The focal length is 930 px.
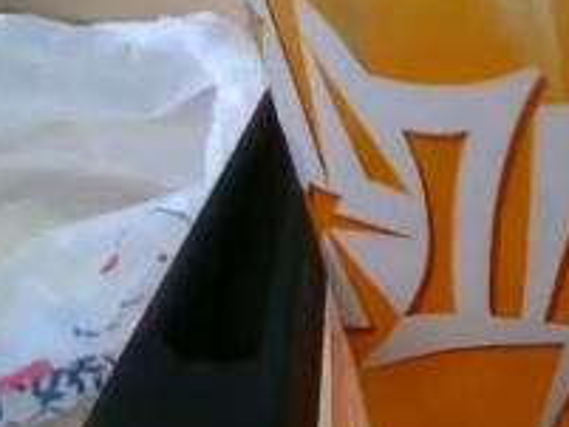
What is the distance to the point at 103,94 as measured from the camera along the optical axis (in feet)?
1.85

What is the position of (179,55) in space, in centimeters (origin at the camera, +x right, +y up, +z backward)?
(-5.8, 9.0, -53.3)

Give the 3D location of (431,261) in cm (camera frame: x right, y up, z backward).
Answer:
(1.5, -0.5, -9.5)

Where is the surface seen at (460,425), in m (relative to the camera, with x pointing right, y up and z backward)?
(0.020, -0.024, -0.107)

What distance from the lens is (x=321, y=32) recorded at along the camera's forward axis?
3.31 inches

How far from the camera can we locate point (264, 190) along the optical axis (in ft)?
0.33

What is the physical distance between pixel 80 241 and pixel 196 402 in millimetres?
363

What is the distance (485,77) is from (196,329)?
0.113 feet

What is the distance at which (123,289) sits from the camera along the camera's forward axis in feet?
1.34

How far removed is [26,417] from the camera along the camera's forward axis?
0.41m

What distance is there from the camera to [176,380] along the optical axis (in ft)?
0.27

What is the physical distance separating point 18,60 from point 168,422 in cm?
52.1

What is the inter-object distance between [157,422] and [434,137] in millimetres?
34

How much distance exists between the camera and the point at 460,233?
0.09 m

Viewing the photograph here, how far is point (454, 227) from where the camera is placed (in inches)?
3.63

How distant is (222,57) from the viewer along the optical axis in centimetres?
47.4
